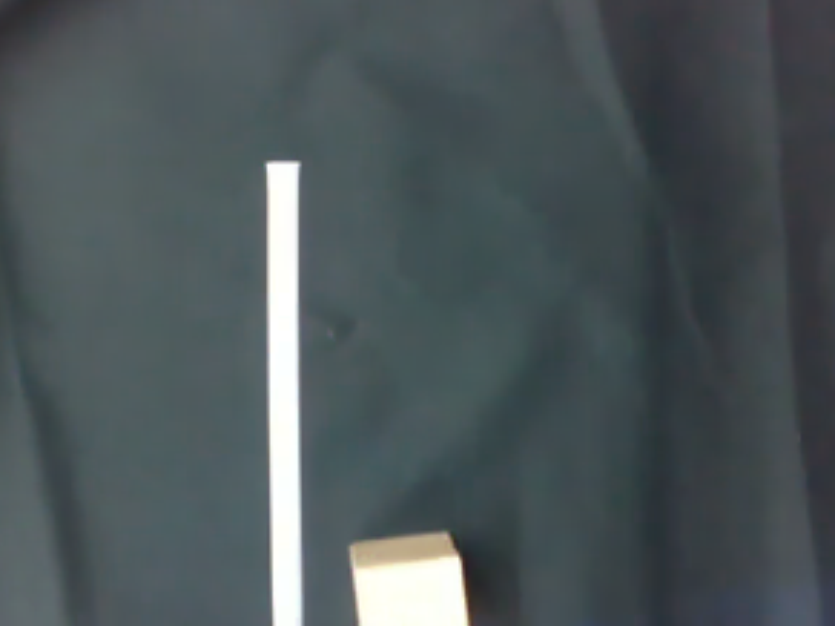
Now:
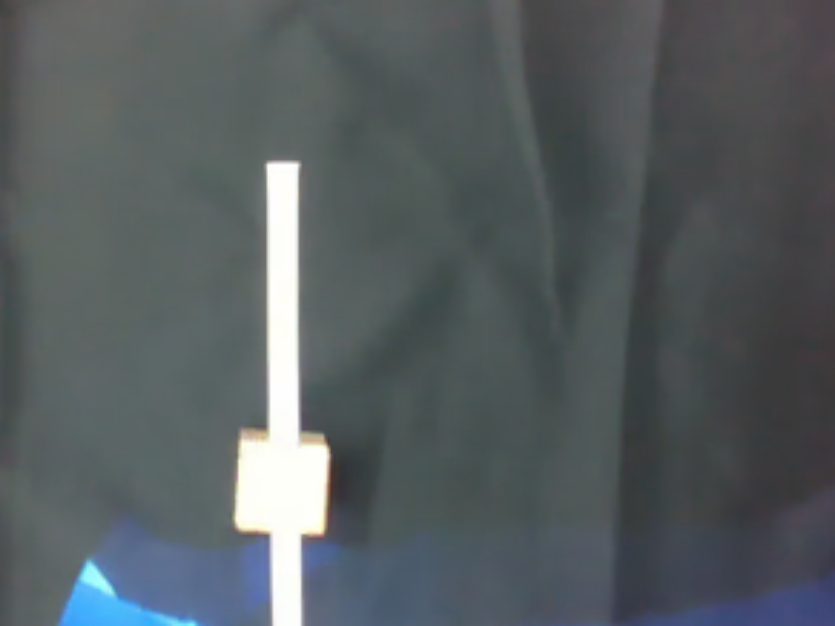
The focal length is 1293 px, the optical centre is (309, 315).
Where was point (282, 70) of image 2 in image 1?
[320, 119]
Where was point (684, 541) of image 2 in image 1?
out of view
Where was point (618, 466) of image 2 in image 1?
[803, 508]
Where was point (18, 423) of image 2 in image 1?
[92, 589]
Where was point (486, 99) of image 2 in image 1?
[569, 105]
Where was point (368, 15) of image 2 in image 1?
[410, 34]
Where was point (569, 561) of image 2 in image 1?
out of view
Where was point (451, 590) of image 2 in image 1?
out of view
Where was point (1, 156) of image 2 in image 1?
[10, 286]
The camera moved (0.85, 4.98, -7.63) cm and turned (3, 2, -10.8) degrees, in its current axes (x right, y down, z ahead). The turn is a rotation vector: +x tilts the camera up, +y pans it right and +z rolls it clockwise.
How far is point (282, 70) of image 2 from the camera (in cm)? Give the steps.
Same point in image 1: (320, 119)
Lens distortion: small
With the camera's turn undone = (320, 119) rotated by (-3, -2, 10.8) degrees = (305, 189)
Parallax in y = 189 - 70 = 119 px
Pixels from centre = 189 - 315 = -126 px
Depth = (focal length * move down - pixels from centre * move ahead) / parallax = (1293 * 4.98 - (-126) * (-7.63)) / 119 = (6439.14 - 961.38) / 119 = 5477.76 / 119 = 46.0 cm
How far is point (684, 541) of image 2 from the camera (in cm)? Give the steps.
Same point in image 1: out of view, so can't triangulate
Estimated depth ≈ 47.1 cm
